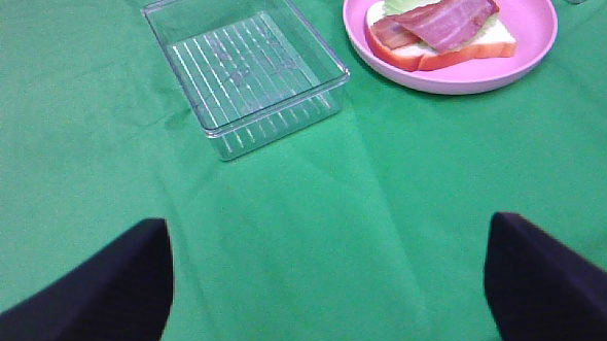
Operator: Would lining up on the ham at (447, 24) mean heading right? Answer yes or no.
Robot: Yes
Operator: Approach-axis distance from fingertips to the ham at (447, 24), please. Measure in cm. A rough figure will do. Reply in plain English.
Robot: About 39 cm along the axis.
